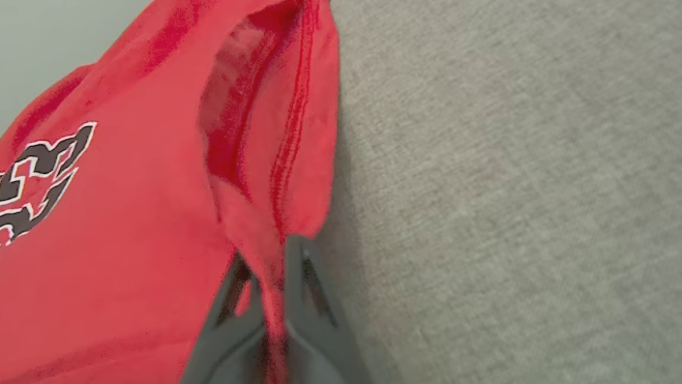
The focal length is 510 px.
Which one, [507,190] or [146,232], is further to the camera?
[146,232]

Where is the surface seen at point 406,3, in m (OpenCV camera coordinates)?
(0.025, -0.074, 0.209)

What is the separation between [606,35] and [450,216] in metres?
0.069

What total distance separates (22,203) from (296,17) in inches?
6.57

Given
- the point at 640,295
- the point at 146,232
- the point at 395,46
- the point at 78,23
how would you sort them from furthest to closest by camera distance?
the point at 78,23 → the point at 395,46 → the point at 146,232 → the point at 640,295

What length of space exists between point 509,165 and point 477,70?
0.040 m

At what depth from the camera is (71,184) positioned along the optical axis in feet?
0.731

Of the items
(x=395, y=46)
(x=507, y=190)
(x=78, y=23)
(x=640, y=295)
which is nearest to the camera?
(x=640, y=295)

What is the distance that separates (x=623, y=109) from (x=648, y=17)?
33 millimetres

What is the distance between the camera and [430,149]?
0.154 m

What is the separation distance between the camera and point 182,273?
144 millimetres

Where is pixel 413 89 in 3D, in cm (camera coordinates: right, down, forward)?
(2.3, -3.4, 17.3)

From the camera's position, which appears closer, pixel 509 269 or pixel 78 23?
pixel 509 269

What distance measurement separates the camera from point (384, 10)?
0.212 m

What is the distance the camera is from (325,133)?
0.169m

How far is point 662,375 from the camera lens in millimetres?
98

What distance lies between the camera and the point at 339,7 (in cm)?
23.4

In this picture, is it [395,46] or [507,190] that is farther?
[395,46]

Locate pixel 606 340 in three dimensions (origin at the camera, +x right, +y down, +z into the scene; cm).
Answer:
(5.3, 3.0, 10.5)

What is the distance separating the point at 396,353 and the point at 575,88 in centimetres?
8.5

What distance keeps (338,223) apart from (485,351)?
56 mm

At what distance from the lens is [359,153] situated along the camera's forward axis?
16.6 cm

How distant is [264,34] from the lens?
211 mm
